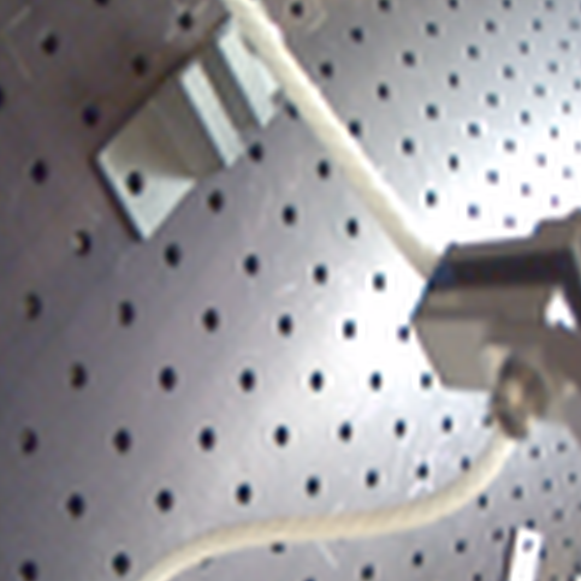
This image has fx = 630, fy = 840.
Q: Which is more close to camera, pixel (50,453) or pixel (352,542)? Answer in a sentence.
A: Of pixel (50,453) and pixel (352,542), the shallower in depth is pixel (50,453).
Q: How far away from the viewer does pixel (50,240) sit, in meters? Answer in a sentence.
A: The camera sees pixel (50,240) at a depth of 0.20 metres.
Q: Along the viewing direction, how far away is pixel (8,518), in meters? Answer in a sentence.
A: The distance between the lens and pixel (8,518) is 0.19 metres.
Q: From the camera, how far is pixel (222,145), in meters? Answer in a sentence.
A: The camera sees pixel (222,145) at a depth of 0.21 metres.
Q: How far from the camera would you say pixel (323,471) is, in meters? Answer in a sentence.
A: From where the picture was taken, pixel (323,471) is about 0.27 metres away.
Q: Please report the distance between the lens and pixel (246,578). I need it in meters. Answer in a sentence.
A: The range from the camera to pixel (246,578) is 0.24 metres.
